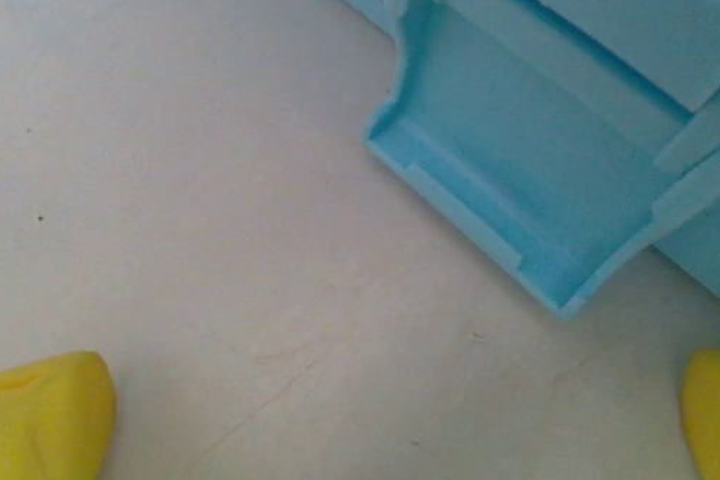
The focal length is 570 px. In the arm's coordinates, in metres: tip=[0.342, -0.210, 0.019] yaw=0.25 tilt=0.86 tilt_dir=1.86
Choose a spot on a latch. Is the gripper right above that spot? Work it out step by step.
Latch: pixel (497, 171)
Where the gripper would land: (394, 381)
Offset right in the image ≈ 0.019 m
Offset up in the image ≈ 0.032 m
Image right, in the arm's axes = (cos(yaw), sin(yaw)) = (cos(0.25), sin(0.25)) = (0.969, 0.247)
Image up, in the arm's axes = (-sin(yaw), cos(yaw)) = (-0.247, 0.969)
Move = offset right × image right + offset up × image up = 0.019 × (0.969, 0.247) + 0.032 × (-0.247, 0.969) = (0.011, 0.036) m
Goal = tip + move = (0.342, -0.210) + (0.011, 0.036) = (0.353, -0.174) m
Length of the move = √(0.011² + 0.036²) = 0.038 m
Lined up (within 0.02 m)? 0.038 ≥ 0.02, so no
